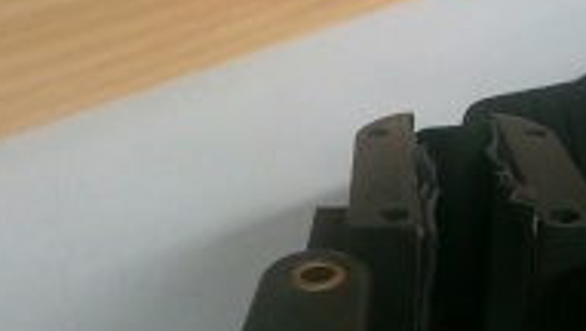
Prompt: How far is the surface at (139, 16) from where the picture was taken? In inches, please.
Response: Approximately 9.0 in.

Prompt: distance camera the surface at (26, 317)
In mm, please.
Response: Approximately 148 mm.

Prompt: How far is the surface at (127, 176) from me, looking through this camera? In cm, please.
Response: Approximately 16.8 cm.

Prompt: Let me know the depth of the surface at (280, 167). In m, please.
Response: Approximately 0.169 m.

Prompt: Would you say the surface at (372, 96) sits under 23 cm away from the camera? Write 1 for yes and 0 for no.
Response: 1

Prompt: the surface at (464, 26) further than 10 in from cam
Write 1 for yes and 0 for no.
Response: 0

